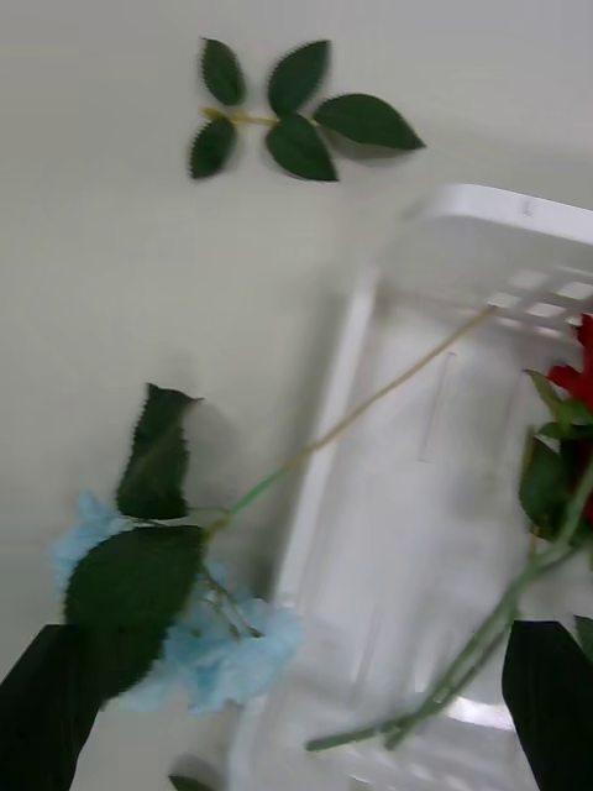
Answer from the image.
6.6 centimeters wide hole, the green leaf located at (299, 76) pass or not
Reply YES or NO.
YES.
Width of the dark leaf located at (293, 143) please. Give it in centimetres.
About 3 centimeters, judging by the image.
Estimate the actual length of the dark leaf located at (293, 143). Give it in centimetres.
Roughly 5 centimeters.
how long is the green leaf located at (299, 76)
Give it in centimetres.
Roughly 6 centimeters.
